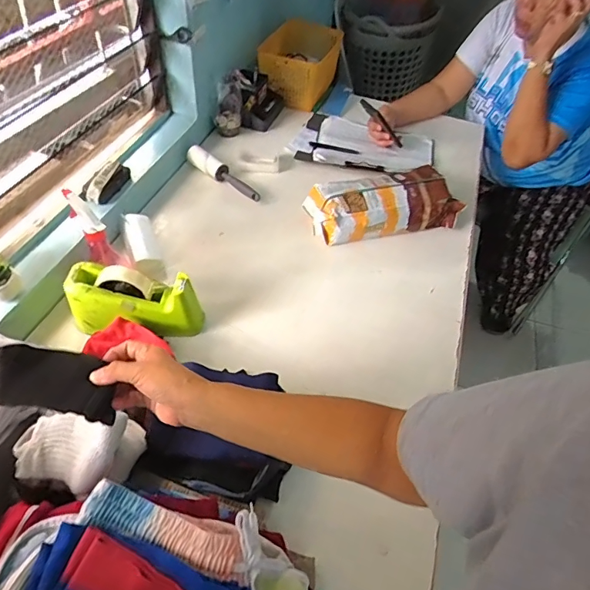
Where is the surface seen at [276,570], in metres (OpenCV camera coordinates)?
(-0.019, 0.283, 0.456)

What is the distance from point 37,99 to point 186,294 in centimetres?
49.6

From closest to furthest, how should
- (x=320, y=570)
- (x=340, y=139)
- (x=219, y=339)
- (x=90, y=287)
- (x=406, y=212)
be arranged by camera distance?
(x=320, y=570), (x=90, y=287), (x=219, y=339), (x=406, y=212), (x=340, y=139)

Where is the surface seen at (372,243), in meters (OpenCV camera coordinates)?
(0.161, -0.108, 0.921)

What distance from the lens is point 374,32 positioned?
5.467 feet

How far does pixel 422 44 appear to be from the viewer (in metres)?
1.530

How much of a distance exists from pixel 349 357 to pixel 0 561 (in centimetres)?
53.5

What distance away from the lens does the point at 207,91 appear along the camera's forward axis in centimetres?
109.5

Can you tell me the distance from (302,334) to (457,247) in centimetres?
39.0

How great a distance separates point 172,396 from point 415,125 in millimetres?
1015

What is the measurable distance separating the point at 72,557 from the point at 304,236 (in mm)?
645

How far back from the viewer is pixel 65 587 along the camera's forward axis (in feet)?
1.354

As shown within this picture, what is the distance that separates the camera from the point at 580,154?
1.206 meters

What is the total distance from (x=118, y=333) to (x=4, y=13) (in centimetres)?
113.8

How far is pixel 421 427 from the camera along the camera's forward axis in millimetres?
353

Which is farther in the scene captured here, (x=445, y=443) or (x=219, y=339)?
(x=219, y=339)

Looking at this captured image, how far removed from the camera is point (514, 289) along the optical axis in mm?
1311

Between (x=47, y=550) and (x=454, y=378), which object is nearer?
(x=47, y=550)

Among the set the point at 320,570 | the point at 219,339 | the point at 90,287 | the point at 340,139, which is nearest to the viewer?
the point at 320,570

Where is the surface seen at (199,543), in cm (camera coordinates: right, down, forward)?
(-9.3, 24.1, 43.1)

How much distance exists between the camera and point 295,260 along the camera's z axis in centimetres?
88.4

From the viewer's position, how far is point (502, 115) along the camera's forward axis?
46.44 inches

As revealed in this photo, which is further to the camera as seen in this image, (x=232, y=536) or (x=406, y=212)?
(x=406, y=212)
